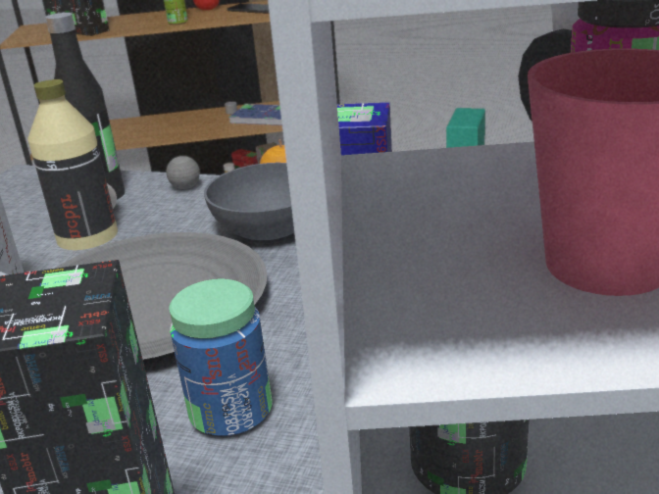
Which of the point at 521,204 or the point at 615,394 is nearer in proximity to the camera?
the point at 615,394

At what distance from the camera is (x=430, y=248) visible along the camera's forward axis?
442 millimetres

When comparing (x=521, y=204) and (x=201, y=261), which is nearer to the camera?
(x=521, y=204)

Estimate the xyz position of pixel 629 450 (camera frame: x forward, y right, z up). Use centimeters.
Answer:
(52.6, 20.4, -13.8)

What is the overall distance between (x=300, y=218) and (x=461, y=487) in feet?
0.896

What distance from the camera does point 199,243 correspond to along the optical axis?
0.843 m

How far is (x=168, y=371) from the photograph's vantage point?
670 millimetres

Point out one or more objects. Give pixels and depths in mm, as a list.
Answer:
- jar [221,357]: 551 mm
- ball [182,172]: 991 mm
- cup [621,161]: 341 mm
- bottle [70,172]: 845 mm

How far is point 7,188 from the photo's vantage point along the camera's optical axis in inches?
42.11

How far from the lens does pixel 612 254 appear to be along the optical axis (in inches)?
14.58

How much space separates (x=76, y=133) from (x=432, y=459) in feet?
1.798

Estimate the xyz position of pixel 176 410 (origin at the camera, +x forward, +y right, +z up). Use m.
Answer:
(0.624, -0.123, -0.130)

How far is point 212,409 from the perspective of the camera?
0.573 m

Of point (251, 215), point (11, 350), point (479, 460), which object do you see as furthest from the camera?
point (251, 215)

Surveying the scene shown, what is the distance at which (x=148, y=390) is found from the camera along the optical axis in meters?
0.456

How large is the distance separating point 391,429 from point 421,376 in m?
0.236

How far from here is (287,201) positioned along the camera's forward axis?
92.8 cm

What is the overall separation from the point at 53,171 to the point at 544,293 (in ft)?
2.021
